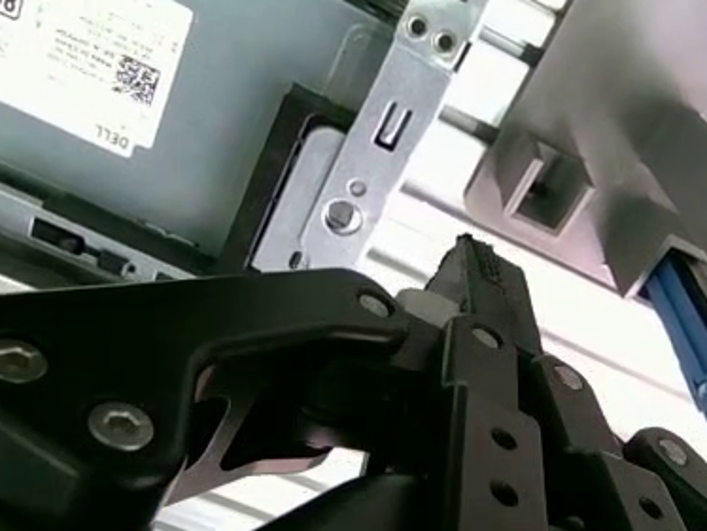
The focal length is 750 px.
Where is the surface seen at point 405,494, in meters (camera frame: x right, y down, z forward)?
(0.006, 0.027, 0.086)

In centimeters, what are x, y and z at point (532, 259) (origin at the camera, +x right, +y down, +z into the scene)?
(9.1, -0.3, 37.6)

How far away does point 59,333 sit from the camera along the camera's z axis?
0.085 meters

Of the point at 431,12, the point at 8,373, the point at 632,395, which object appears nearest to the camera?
the point at 8,373

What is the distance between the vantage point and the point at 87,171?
208mm

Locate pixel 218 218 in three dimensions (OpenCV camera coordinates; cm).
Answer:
(-3.6, -1.2, 20.9)

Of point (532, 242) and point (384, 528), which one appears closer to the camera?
point (384, 528)

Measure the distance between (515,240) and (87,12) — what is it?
0.237 meters

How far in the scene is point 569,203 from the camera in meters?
0.318

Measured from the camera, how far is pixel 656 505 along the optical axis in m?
0.090

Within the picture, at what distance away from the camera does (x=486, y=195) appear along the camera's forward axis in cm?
36.0

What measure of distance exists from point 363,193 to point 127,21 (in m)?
0.069

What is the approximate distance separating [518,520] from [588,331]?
33.2 cm

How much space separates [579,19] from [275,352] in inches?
10.71

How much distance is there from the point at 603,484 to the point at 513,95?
275mm

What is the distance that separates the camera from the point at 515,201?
31.7 cm

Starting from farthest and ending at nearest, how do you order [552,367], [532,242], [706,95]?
1. [532,242]
2. [706,95]
3. [552,367]

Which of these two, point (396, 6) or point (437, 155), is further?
point (437, 155)

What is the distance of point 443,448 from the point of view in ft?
0.292

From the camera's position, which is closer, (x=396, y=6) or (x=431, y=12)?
(x=431, y=12)

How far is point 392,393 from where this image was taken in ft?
0.359

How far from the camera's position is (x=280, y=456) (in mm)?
106

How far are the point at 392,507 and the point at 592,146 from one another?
293 mm
